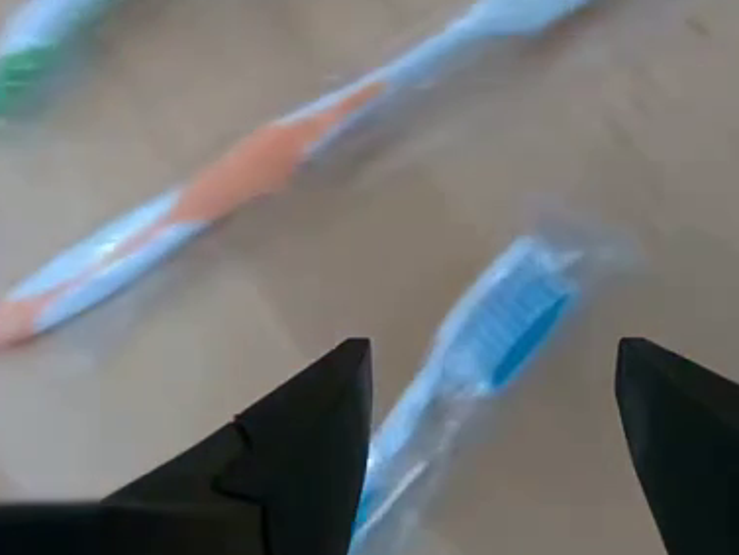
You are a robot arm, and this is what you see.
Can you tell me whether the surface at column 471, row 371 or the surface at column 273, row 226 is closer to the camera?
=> the surface at column 471, row 371
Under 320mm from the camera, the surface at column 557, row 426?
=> yes
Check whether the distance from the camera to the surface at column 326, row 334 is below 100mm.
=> no
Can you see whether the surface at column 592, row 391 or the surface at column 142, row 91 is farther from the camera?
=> the surface at column 142, row 91
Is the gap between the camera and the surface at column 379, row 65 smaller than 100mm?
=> no
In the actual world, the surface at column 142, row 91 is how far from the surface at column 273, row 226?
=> ~46mm
